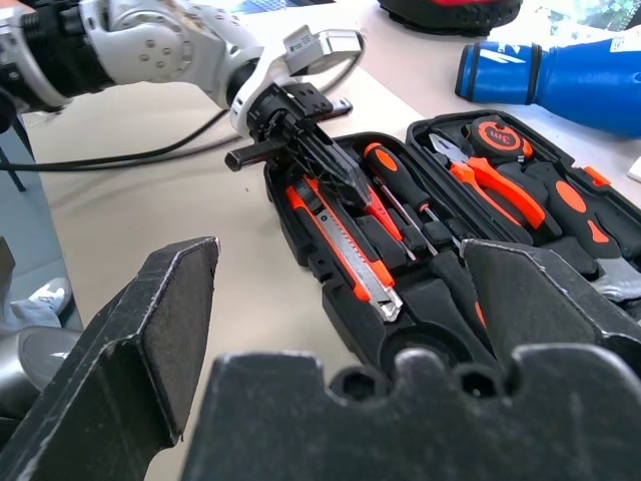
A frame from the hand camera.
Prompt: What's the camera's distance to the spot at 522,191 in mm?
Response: 321

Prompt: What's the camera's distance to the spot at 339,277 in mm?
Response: 254

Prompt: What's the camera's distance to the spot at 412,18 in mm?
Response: 552

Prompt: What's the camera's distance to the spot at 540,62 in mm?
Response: 427

